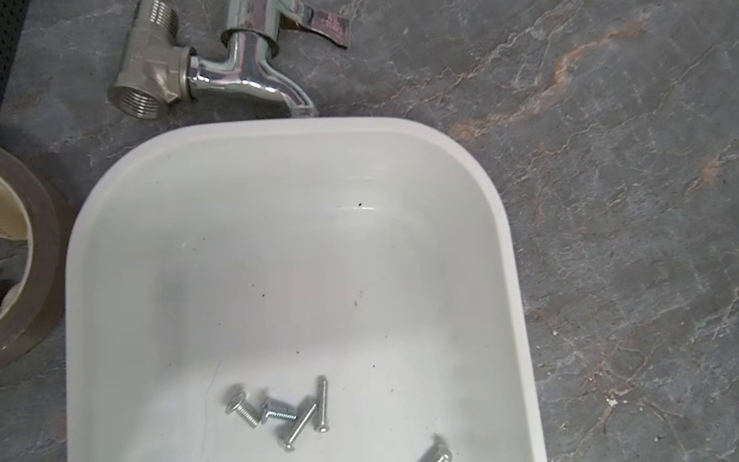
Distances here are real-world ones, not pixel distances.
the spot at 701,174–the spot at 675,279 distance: 2.8 inches
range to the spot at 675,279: 10.1 inches
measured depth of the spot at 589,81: 11.0 inches
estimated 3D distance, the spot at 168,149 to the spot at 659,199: 10.7 inches
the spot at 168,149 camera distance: 6.5 inches
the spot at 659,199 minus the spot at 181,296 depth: 2.2 inches
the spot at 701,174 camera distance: 10.9 inches
